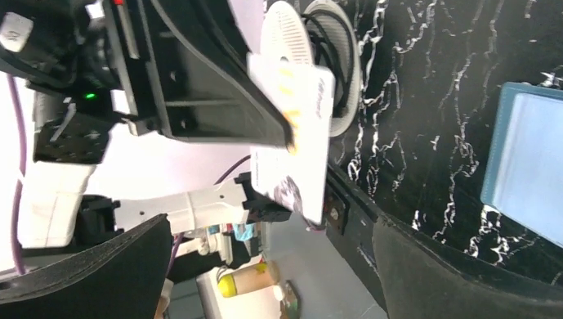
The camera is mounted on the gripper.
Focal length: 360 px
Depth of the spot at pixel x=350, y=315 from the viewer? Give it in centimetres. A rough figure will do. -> Looks like 62 centimetres.
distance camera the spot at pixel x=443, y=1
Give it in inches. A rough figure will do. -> Around 12 inches.
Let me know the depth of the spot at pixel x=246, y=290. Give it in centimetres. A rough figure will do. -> The depth is 101 centimetres.
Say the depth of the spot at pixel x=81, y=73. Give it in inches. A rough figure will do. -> Depth: 11 inches.
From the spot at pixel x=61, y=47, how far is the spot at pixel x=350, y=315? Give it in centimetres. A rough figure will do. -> It comes to 59 centimetres.
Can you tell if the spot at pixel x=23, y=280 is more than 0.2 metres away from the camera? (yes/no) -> No.
